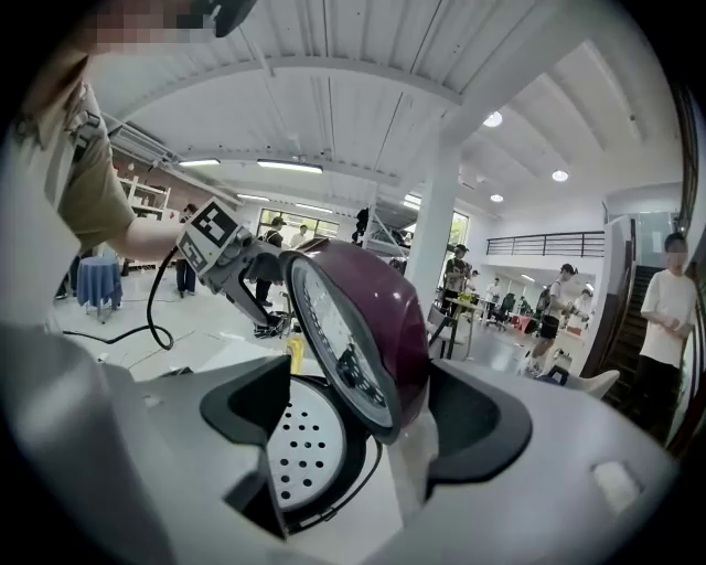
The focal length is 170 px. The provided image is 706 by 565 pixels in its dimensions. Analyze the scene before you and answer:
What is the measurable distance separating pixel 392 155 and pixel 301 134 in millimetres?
1385

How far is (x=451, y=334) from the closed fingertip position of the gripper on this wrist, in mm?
1530

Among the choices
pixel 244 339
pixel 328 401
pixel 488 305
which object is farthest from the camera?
pixel 488 305

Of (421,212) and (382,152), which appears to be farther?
(382,152)

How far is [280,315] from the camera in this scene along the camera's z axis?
2396 millimetres

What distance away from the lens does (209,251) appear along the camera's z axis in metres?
0.162

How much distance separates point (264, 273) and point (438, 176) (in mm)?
1574

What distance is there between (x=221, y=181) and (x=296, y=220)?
115.33 inches

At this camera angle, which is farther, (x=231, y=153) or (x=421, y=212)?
(x=231, y=153)

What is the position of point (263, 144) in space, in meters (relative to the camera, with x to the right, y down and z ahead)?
(-1.679, -2.355, 2.211)

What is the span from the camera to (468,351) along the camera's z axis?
2.081 metres

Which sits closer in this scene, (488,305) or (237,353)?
(237,353)

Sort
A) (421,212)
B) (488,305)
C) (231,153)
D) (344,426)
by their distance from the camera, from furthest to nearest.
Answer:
(488,305) → (231,153) → (421,212) → (344,426)

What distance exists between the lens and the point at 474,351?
2.320 metres

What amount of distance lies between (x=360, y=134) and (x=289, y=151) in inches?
58.09

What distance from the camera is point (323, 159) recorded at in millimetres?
2571

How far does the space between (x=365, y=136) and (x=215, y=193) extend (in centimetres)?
540.7

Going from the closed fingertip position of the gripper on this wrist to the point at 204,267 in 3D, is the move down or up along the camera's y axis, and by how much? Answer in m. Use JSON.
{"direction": "up", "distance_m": 0.065}

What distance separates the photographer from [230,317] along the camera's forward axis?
81.58 inches

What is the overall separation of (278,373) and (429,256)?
1.422m

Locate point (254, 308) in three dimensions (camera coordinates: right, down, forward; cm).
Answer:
(-14.9, 4.5, 21.3)

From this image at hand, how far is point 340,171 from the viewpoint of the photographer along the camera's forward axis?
2648mm

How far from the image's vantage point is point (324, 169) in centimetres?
263.1

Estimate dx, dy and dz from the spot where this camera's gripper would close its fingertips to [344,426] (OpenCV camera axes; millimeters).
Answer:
(-14, 177, 97)

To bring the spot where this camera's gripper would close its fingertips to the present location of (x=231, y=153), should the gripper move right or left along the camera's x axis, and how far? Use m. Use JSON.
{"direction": "left", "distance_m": 2.581}

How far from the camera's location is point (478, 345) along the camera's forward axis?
254.7cm

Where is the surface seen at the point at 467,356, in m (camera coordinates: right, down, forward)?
(1.591, 1.166, 2.030)
